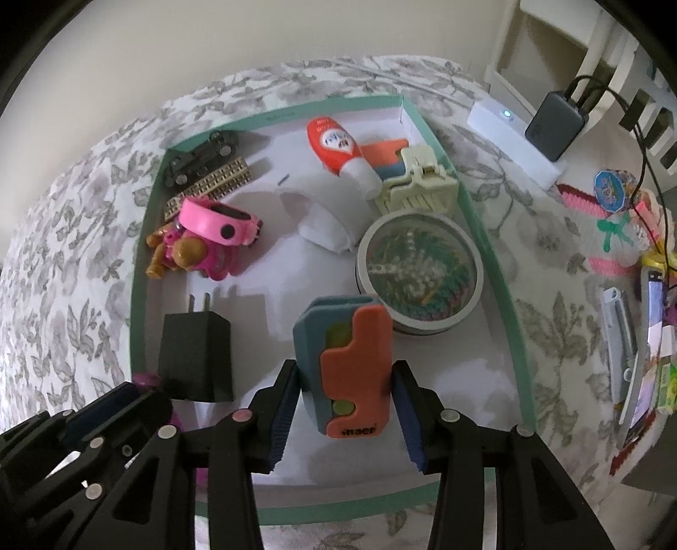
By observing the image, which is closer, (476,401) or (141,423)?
(141,423)

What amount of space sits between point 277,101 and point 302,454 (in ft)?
1.075

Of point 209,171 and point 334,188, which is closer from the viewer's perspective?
point 334,188

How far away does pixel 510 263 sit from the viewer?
0.160m

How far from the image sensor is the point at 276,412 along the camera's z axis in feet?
0.263

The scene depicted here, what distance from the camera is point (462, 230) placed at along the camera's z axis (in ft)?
0.427

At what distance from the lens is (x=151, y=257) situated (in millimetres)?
152

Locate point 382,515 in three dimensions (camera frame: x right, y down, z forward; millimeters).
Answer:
(24, 133, 117)

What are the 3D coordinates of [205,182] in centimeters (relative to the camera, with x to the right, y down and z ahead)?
(-10.8, -9.1, 16.9)

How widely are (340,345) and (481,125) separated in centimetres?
26.0

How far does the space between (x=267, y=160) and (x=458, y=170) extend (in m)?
0.161

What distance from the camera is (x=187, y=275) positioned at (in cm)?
16.3

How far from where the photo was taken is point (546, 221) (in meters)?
0.172

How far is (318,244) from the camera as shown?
0.529ft

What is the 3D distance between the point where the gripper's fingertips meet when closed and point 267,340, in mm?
51

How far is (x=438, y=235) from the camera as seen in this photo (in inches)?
5.32

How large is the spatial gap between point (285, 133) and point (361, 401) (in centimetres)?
22.4

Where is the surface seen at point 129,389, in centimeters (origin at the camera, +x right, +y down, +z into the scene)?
(-10.8, 4.6, 9.2)

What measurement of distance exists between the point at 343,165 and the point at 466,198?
80 millimetres

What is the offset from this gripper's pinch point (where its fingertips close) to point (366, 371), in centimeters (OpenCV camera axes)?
(0.8, -0.7, -2.7)

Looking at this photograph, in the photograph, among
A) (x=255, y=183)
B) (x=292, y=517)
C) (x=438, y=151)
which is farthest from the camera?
(x=255, y=183)

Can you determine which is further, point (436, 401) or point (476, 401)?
point (476, 401)

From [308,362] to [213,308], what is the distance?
8.9 cm

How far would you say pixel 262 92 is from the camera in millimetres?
233

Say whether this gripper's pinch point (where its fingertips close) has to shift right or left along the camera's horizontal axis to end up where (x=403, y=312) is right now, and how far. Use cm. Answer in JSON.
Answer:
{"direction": "right", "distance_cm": 2.7}

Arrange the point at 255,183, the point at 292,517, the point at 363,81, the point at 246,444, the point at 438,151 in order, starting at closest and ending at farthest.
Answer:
the point at 246,444 → the point at 292,517 → the point at 438,151 → the point at 255,183 → the point at 363,81

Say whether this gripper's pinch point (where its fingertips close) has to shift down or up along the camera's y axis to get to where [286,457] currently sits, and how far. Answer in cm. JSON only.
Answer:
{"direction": "down", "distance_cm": 5.5}
